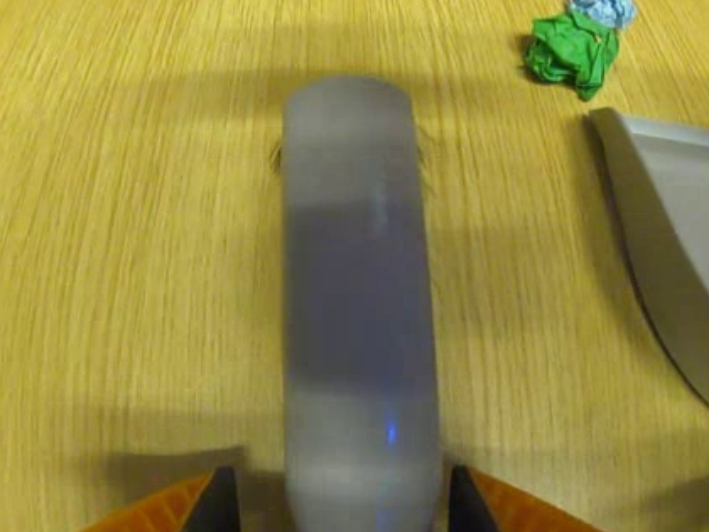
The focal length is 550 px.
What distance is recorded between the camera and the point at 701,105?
0.554 feet

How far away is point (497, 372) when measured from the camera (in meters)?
0.134

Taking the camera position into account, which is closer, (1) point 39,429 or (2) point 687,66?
(1) point 39,429

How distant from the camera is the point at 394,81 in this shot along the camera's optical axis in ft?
0.528

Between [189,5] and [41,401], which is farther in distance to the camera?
[189,5]

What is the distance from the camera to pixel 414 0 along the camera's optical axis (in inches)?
6.93

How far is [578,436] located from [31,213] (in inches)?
6.76

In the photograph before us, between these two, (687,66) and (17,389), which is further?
(687,66)

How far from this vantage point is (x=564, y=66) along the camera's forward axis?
15.8cm

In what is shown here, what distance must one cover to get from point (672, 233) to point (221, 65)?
0.481 ft

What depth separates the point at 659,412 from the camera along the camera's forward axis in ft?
0.432

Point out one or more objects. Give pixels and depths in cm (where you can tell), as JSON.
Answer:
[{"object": "grey broom", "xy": [357, 321]}, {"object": "counter", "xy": [29, 201], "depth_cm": 14.0}]

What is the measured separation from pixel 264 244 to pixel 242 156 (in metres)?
0.031

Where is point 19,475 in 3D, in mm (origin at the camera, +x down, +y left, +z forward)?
(65, 90, 114)

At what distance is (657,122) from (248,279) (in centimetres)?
14.2

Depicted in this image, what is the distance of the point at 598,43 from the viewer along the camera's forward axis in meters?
0.154

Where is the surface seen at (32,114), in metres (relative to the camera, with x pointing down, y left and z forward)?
(-0.058, 0.108, 0.150)

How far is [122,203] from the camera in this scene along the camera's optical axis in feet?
0.464
